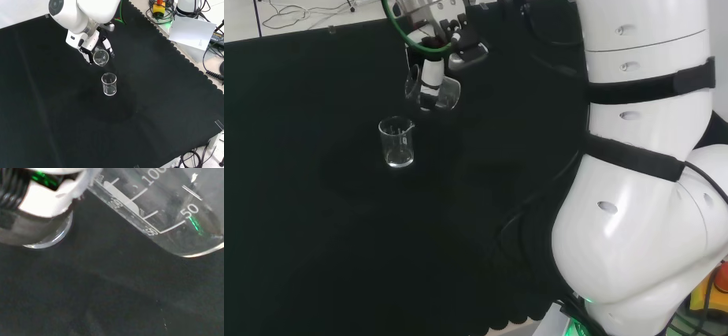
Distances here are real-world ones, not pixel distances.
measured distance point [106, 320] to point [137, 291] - 36 millimetres
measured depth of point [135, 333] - 255 millimetres
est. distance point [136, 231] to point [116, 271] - 42 millimetres
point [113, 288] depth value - 266 millimetres
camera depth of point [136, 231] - 281 millimetres
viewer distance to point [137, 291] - 265 millimetres
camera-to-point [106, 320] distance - 259 millimetres
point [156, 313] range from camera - 260 millimetres
